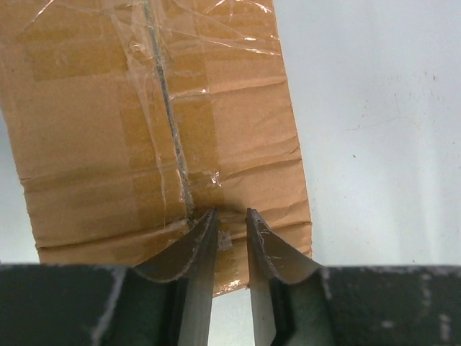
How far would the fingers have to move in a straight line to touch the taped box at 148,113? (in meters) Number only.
0.062

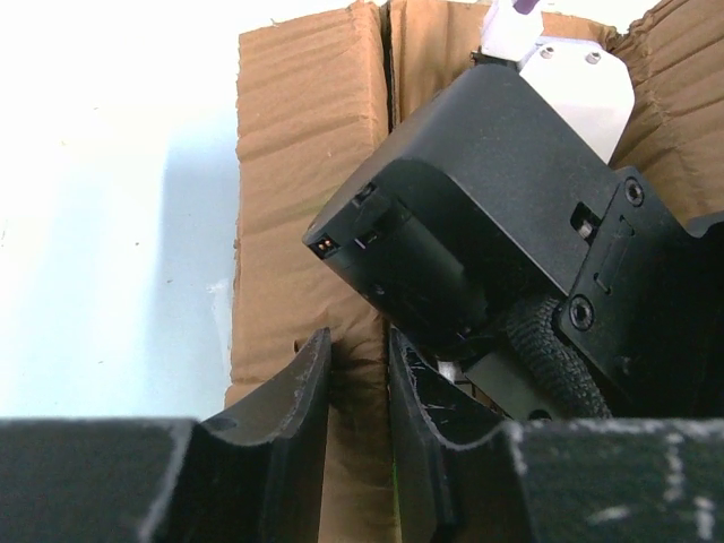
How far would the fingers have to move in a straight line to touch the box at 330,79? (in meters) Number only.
0.098

